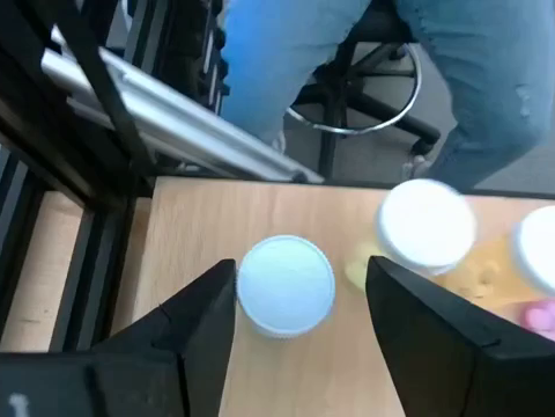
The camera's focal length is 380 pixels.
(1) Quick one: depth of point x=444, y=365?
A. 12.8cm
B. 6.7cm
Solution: B
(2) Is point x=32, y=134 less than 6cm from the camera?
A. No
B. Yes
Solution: A
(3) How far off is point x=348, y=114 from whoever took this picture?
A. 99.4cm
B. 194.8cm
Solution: A
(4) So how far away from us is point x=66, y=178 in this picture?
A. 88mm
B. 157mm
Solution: B
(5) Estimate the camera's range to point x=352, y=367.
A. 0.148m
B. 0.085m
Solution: A
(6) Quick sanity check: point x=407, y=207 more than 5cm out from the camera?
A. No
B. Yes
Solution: B
